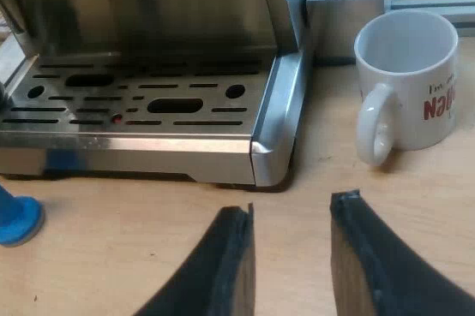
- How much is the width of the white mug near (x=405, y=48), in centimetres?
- Roughly 7.4 centimetres.
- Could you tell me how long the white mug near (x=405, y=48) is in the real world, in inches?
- Roughly 4.8 inches.
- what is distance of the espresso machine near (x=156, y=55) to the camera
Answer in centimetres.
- Roughly 54.9 centimetres.
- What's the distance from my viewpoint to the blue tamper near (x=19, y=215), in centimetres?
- Roughly 48.8 centimetres.
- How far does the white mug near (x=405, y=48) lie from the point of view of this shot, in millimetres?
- Roughly 469 millimetres.
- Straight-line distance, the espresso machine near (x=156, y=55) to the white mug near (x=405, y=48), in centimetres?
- Roughly 25.4 centimetres.
